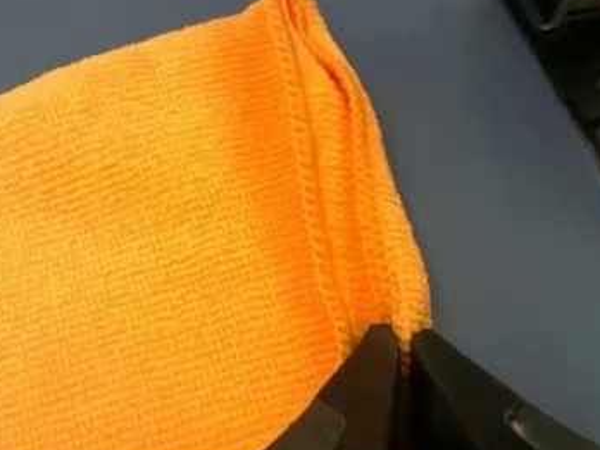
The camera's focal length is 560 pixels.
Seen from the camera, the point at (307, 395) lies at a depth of 10.6 centimetres.
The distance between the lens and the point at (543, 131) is 13.2 centimetres.
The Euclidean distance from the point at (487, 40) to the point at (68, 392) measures 13.2 centimetres.
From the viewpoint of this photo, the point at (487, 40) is 14.8 centimetres away.
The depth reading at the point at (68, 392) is 11.4 centimetres.
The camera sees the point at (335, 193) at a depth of 12.1 centimetres.
